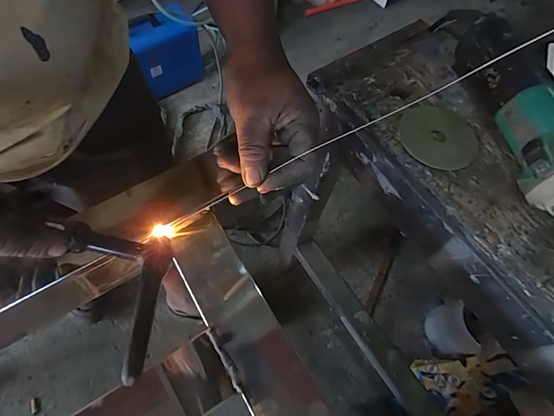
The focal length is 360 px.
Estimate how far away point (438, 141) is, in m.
0.393
